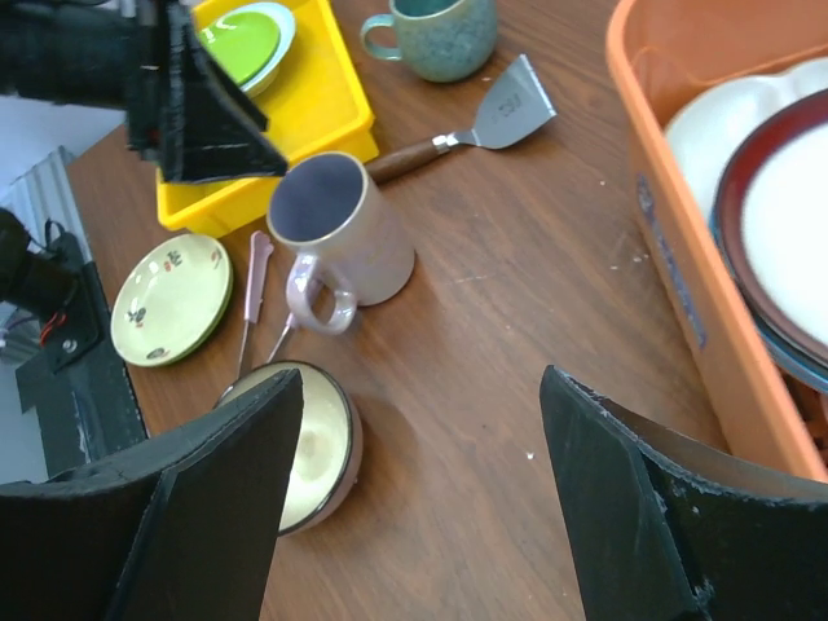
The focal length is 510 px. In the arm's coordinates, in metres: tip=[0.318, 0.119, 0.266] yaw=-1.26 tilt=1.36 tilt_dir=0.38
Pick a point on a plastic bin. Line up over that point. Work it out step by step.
Plastic bin: pixel (670, 51)
Where the gripper would land: (528, 494)
Offset right in the picture ~ 0.137 m
Offset up in the picture ~ 0.269 m
Picture right, in the arm's axes = (cos(yaw), sin(yaw)) = (cos(-1.26), sin(-1.26)) = (0.306, -0.952)
Picture up, in the arm's axes = (-sin(yaw), cos(yaw)) = (0.952, 0.306)
Move = offset right * picture right + offset up * picture up = 0.137 * (0.306, -0.952) + 0.269 * (0.952, 0.306) = (0.298, -0.048) m
Target = tip + move = (0.318, 0.119) + (0.298, -0.048) = (0.616, 0.071) m
Distance to move = sqrt(0.298**2 + (-0.048)**2) = 0.302 m
Already lined up (within 0.02 m)? 0.302 >= 0.02, so no
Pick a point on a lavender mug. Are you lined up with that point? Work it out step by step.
Lavender mug: pixel (329, 212)
Where the gripper would land: (528, 494)
Offset right in the picture ~ -0.137 m
Offset up in the picture ~ 0.221 m
Picture right, in the arm's axes = (cos(yaw), sin(yaw)) = (cos(-1.26), sin(-1.26)) = (0.306, -0.952)
Picture up, in the arm's axes = (-sin(yaw), cos(yaw)) = (0.952, 0.306)
Move = offset right * picture right + offset up * picture up = -0.137 * (0.306, -0.952) + 0.221 * (0.952, 0.306) = (0.168, 0.198) m
Target = tip + move = (0.318, 0.119) + (0.168, 0.198) = (0.486, 0.317) m
Distance to move = sqrt(0.168**2 + 0.198**2) = 0.260 m
Lined up (within 0.02 m)? 0.260 >= 0.02, so no
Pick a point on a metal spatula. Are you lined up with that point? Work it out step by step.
Metal spatula: pixel (515, 106)
Where the gripper would land: (528, 494)
Offset right in the picture ~ 0.023 m, after correcting for the viewing angle (in raw pixels, the point is left of the landing spot)
Offset up in the picture ~ 0.347 m
Picture right, in the arm's axes = (cos(yaw), sin(yaw)) = (cos(-1.26), sin(-1.26)) = (0.306, -0.952)
Picture up, in the arm's axes = (-sin(yaw), cos(yaw)) = (0.952, 0.306)
Move = offset right * picture right + offset up * picture up = 0.023 * (0.306, -0.952) + 0.347 * (0.952, 0.306) = (0.337, 0.084) m
Target = tip + move = (0.318, 0.119) + (0.337, 0.084) = (0.655, 0.203) m
Distance to move = sqrt(0.337**2 + 0.084**2) = 0.347 m
Lined up (within 0.02 m)? 0.347 >= 0.02, so no
